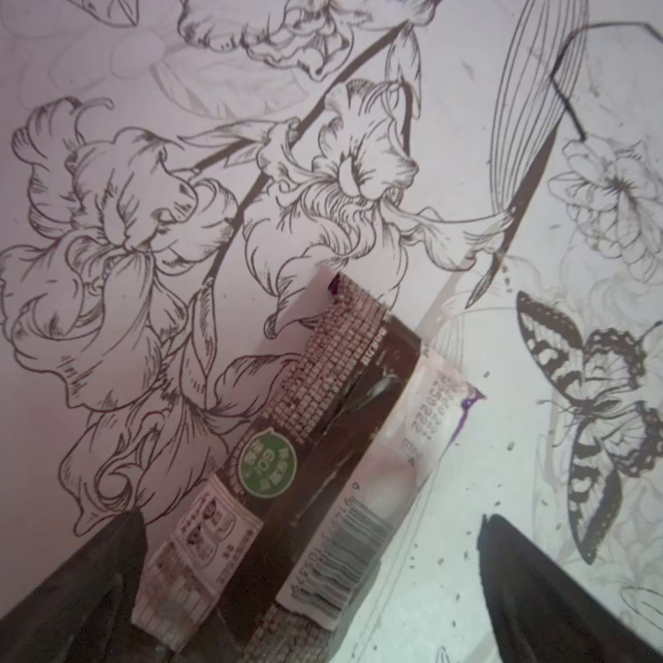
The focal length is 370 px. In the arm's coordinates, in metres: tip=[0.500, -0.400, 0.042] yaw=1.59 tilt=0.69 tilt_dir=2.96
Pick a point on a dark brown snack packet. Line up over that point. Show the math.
Dark brown snack packet: at (266, 560)
Spot straight below the gripper: (301, 530)
Error right in the image: about -0.009 m
Error up in the image: about -0.007 m
Image right, in the arm's axes = (cos(yaw), sin(yaw)) = (cos(1.59), sin(1.59)) = (-0.019, 1.000)
Image up, in the arm's axes = (-sin(yaw), cos(yaw)) = (-1.000, -0.019)
Move = error right * image right + error up * image up = -0.009 * (-0.019, 1.000) + (-0.007) * (-1.000, -0.019) = (0.007, -0.009) m
Target = tip + move = (0.500, -0.400) + (0.007, -0.009) = (0.507, -0.409) m
Distance to move = sqrt(0.007^2 + (-0.009)^2) = 0.011 m
Lined up before moving (within 0.02 m)? 0.011 < 0.02, so yes
